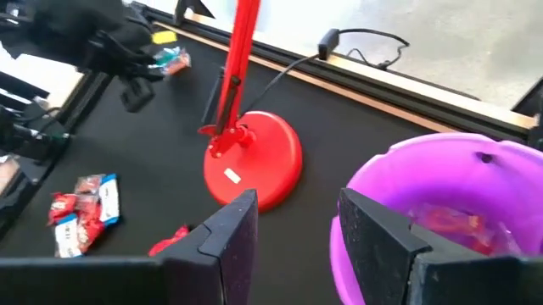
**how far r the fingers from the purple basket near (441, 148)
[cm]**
16.3 centimeters.

